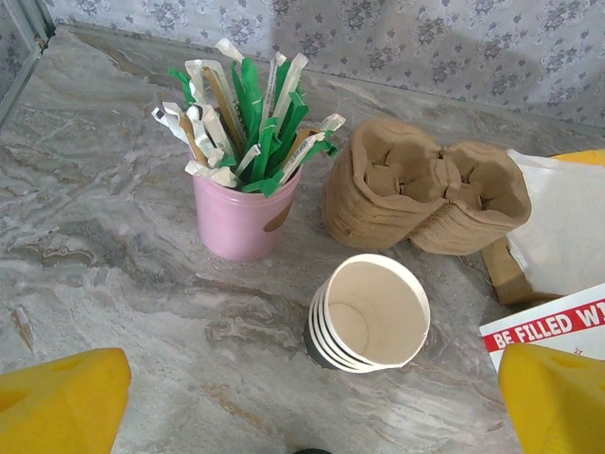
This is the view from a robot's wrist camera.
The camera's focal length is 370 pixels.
- sensor-to-surface at column 37, row 41 distance (cm): 57.6
- estimated 3D distance, the surface at column 201, row 128 to the surface at column 210, row 286 (cm): 21.8
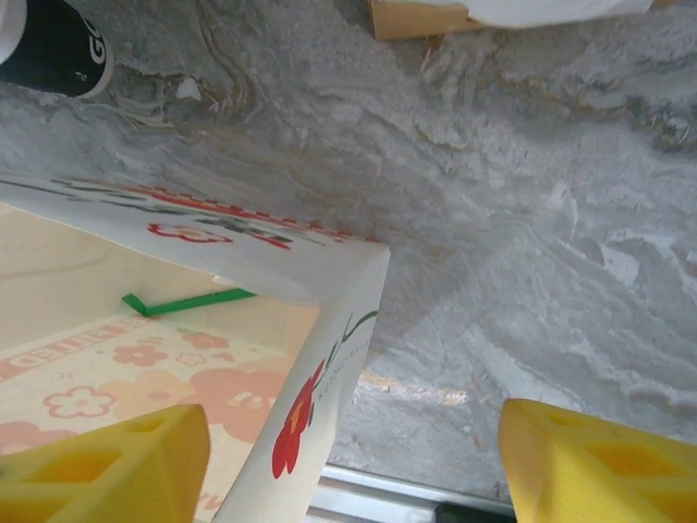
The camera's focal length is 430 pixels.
- sensor-to-surface at column 199, row 315 distance (cm): 36.3
- estimated 3D distance, the surface at column 393, row 110 to the surface at column 343, row 90 (cm): 4.2
